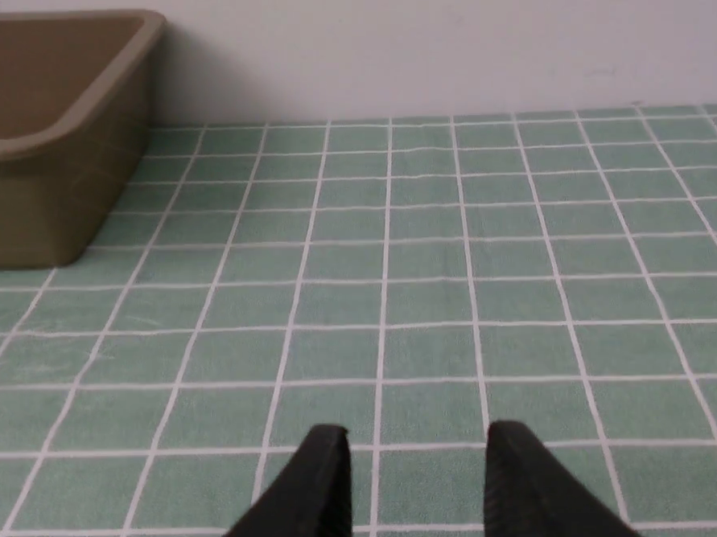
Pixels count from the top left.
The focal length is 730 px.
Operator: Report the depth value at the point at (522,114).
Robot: 58.3 centimeters
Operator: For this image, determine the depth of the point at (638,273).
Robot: 40.0 centimeters
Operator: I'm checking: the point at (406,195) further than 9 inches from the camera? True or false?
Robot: true
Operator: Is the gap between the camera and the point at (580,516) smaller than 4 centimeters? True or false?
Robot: false
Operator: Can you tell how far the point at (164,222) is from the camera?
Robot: 49.3 centimeters
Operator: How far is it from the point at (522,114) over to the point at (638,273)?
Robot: 22.4 centimeters
